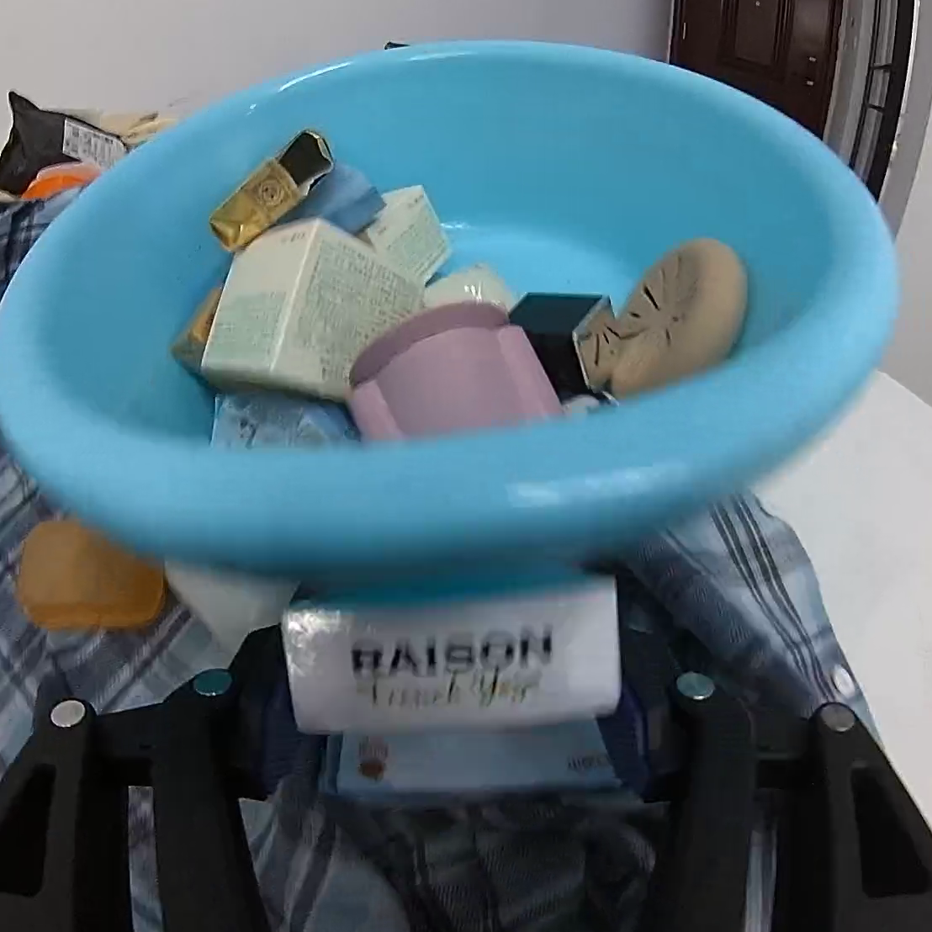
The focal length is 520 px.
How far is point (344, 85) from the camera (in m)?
0.24
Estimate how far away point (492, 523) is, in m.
0.06
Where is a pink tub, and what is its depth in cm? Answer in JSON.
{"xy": [452, 377], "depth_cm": 15.3}
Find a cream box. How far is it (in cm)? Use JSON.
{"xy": [300, 309], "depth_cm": 16.0}
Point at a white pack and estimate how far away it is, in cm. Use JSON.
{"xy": [452, 667], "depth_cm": 7.7}
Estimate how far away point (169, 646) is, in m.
0.16
